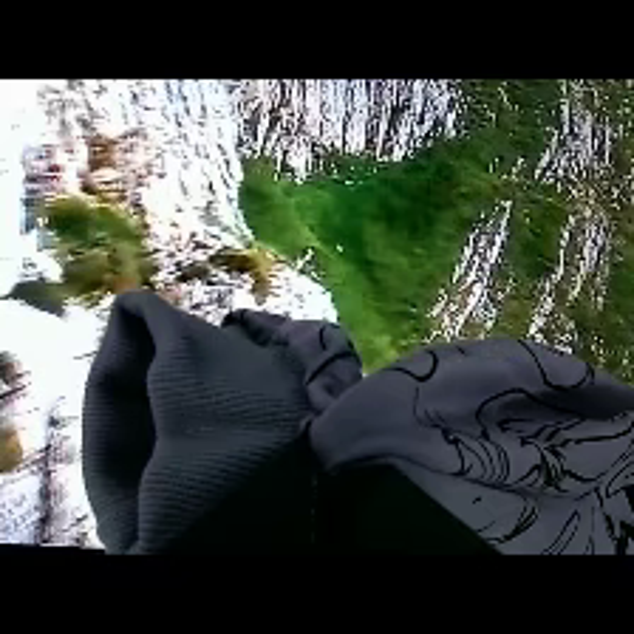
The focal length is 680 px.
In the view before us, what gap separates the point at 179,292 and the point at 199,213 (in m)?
0.048

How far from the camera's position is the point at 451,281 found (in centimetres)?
41.9

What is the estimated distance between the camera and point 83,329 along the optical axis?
0.392 m

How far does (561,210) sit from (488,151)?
2.35 inches

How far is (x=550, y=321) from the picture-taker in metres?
0.426

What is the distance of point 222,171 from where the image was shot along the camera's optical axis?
0.397m

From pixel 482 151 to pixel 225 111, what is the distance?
0.523 feet

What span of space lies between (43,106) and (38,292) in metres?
0.105

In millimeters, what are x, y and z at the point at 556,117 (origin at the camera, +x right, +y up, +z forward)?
(161, 132, 422)

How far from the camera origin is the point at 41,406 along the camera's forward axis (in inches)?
15.41

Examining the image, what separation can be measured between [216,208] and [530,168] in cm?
19.6

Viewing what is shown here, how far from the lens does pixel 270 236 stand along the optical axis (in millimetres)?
402

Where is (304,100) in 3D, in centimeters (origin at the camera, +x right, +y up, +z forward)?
(0.4, 13.6, 40.4)

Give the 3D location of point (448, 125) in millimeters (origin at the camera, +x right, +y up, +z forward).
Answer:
(93, 125, 417)

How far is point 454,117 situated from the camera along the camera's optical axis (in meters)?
0.417

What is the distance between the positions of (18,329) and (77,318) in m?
0.033

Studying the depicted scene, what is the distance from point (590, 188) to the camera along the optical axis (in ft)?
1.392

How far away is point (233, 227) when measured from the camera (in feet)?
1.307
